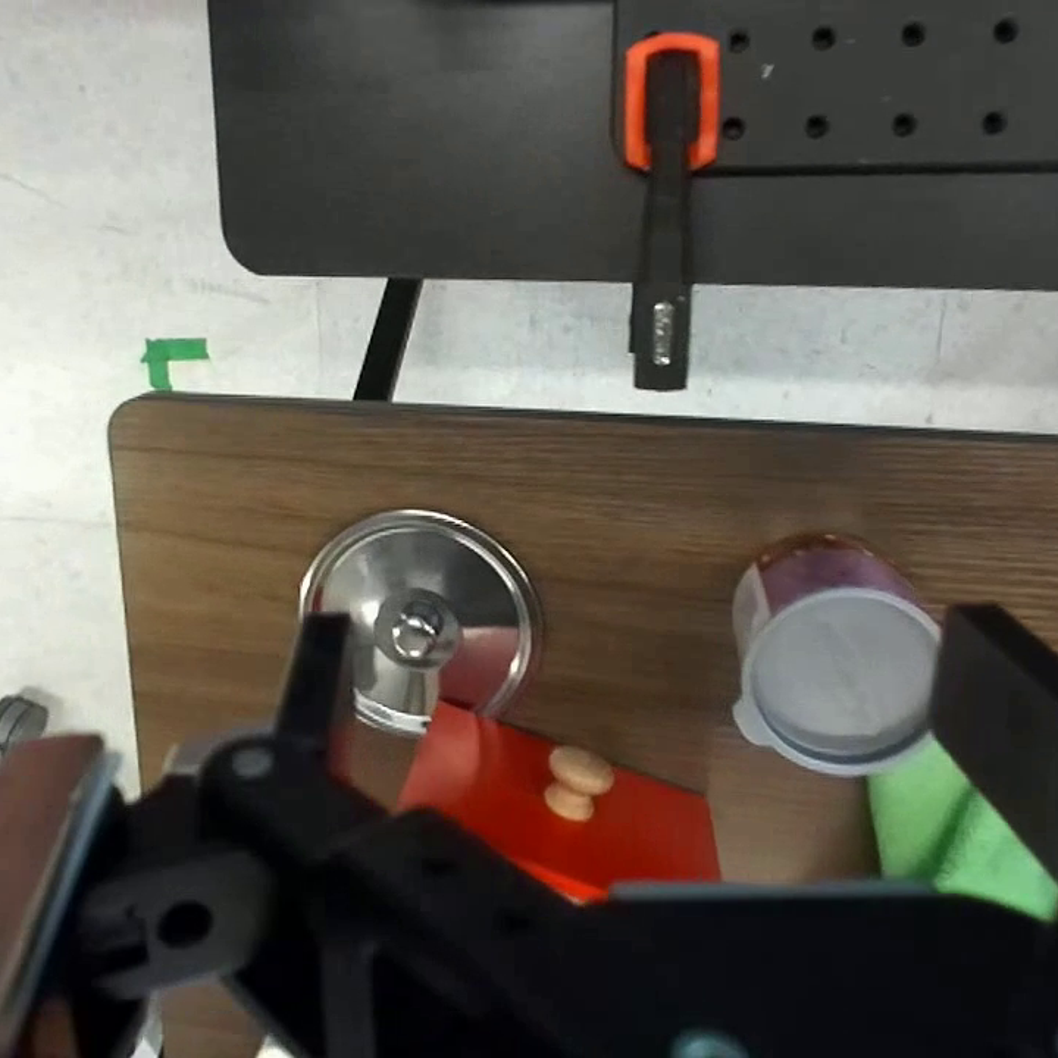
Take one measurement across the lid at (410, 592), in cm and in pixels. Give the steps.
Actual size ≈ 8.9 cm
Endpoints: (367, 519), (483, 715)
Size in pixels = √((483 - 367)² + (715 - 519)²) = 228 px
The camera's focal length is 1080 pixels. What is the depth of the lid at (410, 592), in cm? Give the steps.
Distance from the camera = focal length × actual size / size in pixels = 1080 × 8.9 / 228 = 42.2 cm
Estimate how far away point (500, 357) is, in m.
1.099
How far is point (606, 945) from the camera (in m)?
0.085
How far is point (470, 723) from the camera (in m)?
0.417
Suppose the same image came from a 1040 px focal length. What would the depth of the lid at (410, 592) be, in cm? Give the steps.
Distance from the camera = focal length × actual size / size in pixels = 1040 × 8.9 / 228 = 40.6 cm
